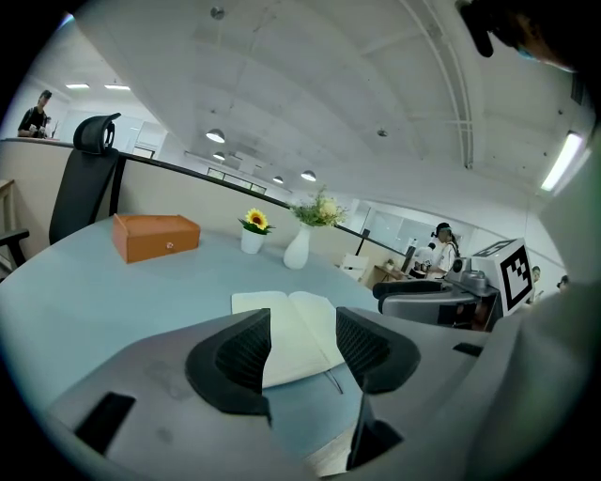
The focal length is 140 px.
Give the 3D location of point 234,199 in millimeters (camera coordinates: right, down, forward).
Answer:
(-355, -208, 667)

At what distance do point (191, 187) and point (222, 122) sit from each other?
4.948 m

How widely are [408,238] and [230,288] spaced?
502.9 centimetres

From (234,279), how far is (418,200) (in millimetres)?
3921

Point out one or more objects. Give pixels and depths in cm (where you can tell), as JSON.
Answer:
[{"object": "thin ribbon marker", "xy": [334, 380]}, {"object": "notebook", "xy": [290, 327], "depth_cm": 26.4}]

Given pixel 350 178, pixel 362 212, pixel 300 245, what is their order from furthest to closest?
pixel 362 212
pixel 350 178
pixel 300 245

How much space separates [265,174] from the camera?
5.893m

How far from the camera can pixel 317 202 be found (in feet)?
1.809

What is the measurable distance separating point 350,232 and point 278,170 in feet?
18.925

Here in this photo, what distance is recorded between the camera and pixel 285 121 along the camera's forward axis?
11.293 ft

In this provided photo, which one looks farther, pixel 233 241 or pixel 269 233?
pixel 269 233

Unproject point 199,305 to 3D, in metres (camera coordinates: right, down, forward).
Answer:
(-0.206, 0.129, 0.229)

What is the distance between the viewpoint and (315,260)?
0.860m

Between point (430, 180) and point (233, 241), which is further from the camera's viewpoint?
point (430, 180)

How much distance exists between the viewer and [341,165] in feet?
15.637

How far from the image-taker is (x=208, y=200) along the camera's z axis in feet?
1.967

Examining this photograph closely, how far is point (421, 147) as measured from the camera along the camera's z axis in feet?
8.109

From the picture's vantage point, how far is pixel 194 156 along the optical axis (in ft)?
14.156
